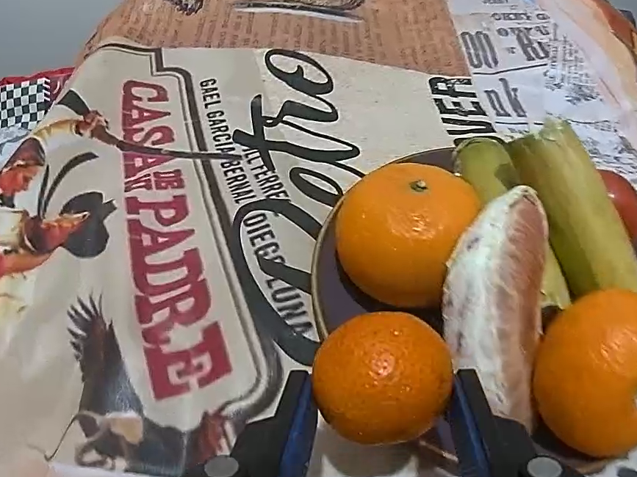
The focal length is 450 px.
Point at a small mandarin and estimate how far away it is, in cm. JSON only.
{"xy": [382, 376], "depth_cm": 10.4}
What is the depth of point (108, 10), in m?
0.926
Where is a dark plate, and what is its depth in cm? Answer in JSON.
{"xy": [336, 299], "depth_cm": 19.7}
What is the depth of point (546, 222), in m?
0.191
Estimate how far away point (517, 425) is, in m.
0.092
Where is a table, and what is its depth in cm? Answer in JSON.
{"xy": [16, 382], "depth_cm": 15.1}
